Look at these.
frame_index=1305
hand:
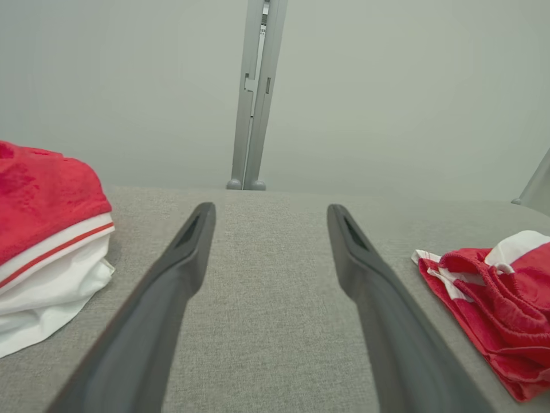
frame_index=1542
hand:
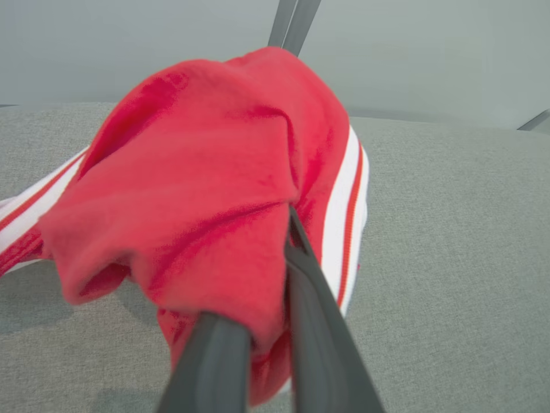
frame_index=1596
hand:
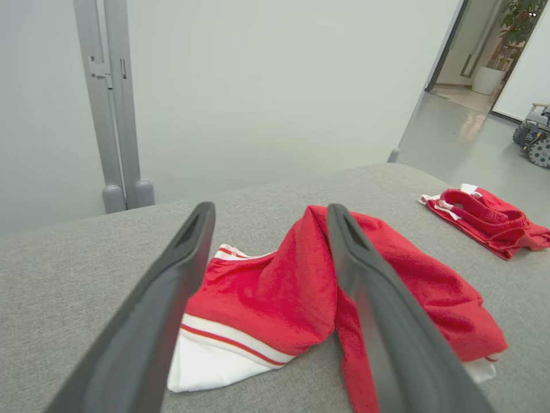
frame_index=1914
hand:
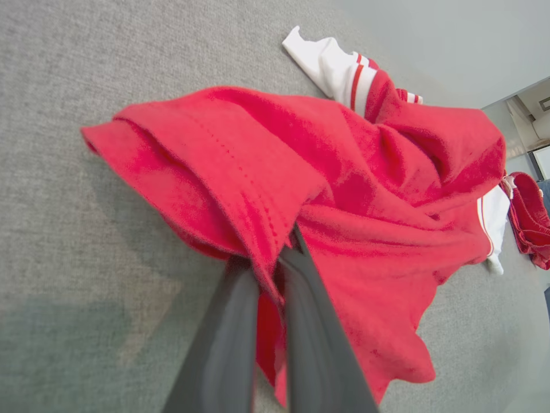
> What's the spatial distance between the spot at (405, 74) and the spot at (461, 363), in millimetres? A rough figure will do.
about 335 mm
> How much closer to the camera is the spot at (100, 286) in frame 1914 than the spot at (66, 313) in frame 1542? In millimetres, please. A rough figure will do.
108 mm
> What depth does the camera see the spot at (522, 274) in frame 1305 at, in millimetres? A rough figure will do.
about 282 mm
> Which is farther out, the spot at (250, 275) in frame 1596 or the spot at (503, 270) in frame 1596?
the spot at (503, 270) in frame 1596
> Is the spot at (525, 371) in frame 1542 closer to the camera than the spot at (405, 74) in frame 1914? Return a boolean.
true
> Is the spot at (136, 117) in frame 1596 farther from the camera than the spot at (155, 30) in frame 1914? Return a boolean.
true
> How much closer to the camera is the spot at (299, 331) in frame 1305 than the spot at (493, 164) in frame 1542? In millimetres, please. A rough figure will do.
227 mm
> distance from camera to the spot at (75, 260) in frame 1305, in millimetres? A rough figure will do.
about 206 mm
